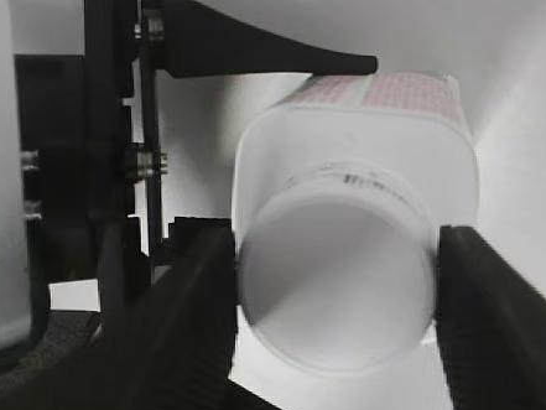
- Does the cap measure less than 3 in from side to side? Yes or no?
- yes
